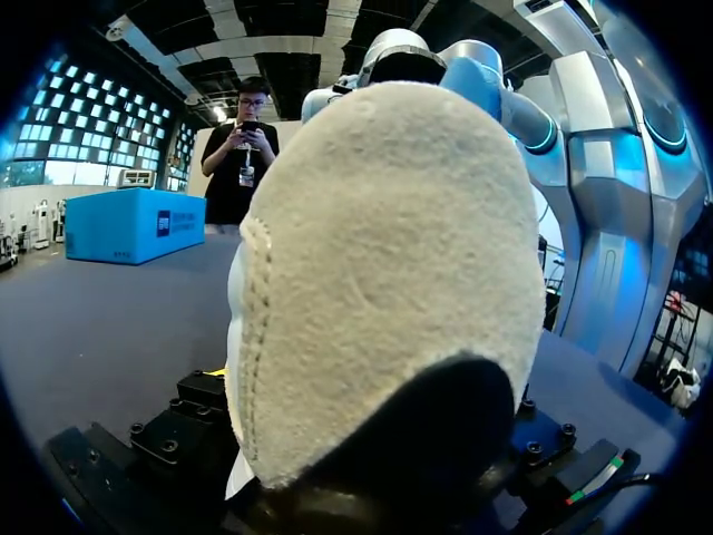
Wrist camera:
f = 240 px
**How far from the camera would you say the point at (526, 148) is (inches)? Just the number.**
17.5

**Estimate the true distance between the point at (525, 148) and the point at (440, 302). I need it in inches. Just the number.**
27.4

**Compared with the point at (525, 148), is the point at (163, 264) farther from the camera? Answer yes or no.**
No

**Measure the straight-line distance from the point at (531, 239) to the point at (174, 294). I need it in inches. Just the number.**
12.4

